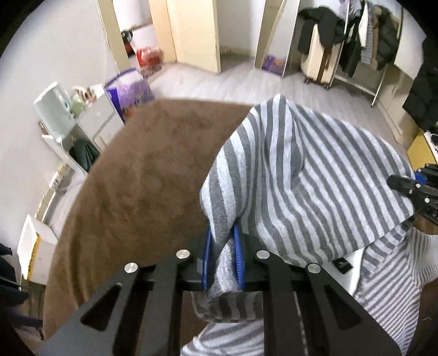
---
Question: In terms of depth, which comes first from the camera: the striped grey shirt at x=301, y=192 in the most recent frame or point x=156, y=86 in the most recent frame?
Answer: the striped grey shirt at x=301, y=192 in the most recent frame

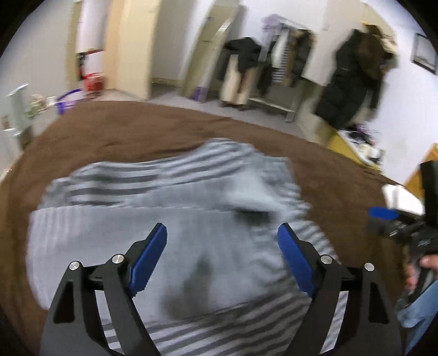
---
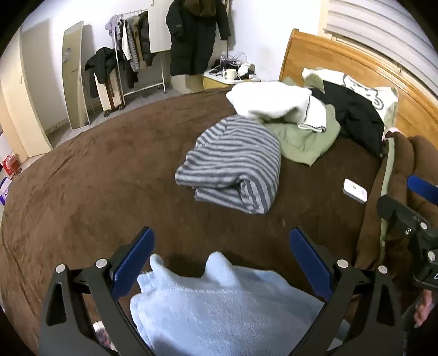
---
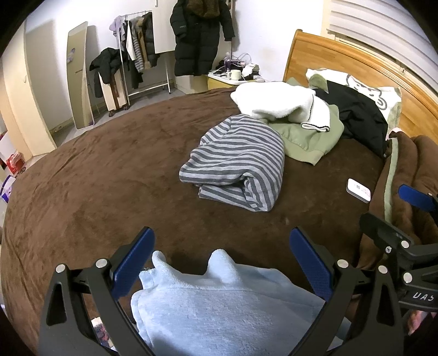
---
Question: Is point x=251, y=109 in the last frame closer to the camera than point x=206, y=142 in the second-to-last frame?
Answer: no

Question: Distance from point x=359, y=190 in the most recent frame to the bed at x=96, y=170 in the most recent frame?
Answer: 832mm

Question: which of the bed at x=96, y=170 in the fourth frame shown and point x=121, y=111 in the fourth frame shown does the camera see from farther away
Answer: point x=121, y=111 in the fourth frame shown

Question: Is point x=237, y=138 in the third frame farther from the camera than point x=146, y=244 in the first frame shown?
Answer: yes

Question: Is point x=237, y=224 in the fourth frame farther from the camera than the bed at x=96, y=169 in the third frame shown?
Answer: no

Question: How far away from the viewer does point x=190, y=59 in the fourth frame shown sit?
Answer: 1274mm

